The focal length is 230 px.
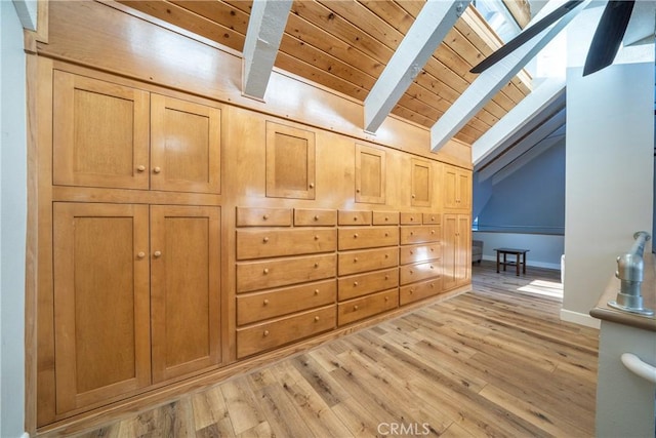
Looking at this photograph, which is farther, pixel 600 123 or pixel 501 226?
pixel 501 226

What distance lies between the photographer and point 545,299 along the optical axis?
10.8 feet

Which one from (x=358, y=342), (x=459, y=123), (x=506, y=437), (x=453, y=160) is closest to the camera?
(x=506, y=437)

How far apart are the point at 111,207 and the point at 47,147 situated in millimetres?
382

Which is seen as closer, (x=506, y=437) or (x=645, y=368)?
(x=645, y=368)

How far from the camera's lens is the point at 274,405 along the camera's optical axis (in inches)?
55.8

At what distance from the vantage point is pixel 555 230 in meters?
5.90

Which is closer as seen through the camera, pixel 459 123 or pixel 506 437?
pixel 506 437

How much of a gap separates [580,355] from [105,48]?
398cm

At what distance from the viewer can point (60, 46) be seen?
1.20m

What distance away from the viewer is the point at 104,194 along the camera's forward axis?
1292 mm

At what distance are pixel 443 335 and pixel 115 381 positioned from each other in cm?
252

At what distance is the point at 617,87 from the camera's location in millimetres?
2354

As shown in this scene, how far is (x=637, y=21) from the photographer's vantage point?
2201 millimetres

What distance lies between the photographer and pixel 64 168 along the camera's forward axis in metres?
1.21

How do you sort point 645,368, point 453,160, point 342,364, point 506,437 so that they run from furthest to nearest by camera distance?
point 453,160 → point 342,364 → point 506,437 → point 645,368

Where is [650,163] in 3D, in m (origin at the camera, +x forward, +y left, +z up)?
(2.16, -3.00, 0.52)

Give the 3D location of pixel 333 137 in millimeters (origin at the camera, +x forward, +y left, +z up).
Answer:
(2184, -53, 762)

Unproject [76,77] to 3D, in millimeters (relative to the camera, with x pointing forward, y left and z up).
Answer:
(1234, 1338, 752)

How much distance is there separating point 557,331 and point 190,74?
12.8ft

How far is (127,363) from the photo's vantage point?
136 cm

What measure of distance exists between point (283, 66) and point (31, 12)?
1355mm

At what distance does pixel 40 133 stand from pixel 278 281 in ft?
5.08
